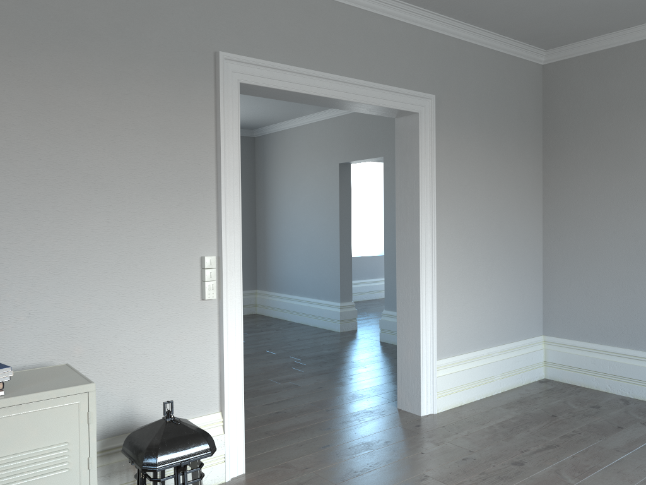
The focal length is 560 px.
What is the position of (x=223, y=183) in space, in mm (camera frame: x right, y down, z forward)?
(-509, -282, 2847)

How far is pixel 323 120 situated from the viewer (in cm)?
709

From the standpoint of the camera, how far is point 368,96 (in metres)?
3.49

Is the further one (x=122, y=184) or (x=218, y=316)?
(x=218, y=316)

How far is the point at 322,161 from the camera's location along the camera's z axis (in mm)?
7132

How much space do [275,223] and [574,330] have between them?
14.8 ft

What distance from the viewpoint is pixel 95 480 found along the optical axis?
6.61ft

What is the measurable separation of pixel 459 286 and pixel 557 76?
2012mm

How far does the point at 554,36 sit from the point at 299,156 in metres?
3.89

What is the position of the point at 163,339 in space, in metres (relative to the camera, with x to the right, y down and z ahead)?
(-0.77, 0.49, 2.71)

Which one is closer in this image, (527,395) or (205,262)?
(205,262)

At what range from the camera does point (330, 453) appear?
323cm

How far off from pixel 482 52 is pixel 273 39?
6.24ft

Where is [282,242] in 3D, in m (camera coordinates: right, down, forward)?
(-0.57, 0.05, 7.90)

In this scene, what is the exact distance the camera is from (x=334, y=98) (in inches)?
131

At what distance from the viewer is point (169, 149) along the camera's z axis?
2714 mm

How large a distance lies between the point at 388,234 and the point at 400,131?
2425 mm

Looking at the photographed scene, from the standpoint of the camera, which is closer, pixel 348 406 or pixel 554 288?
pixel 348 406

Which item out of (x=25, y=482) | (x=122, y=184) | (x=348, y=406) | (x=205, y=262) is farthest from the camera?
(x=348, y=406)

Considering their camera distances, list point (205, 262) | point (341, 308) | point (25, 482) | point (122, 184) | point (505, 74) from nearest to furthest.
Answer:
point (25, 482) → point (122, 184) → point (205, 262) → point (505, 74) → point (341, 308)

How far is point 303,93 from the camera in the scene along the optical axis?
10.5ft

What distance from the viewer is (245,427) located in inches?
144

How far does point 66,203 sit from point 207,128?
0.78m
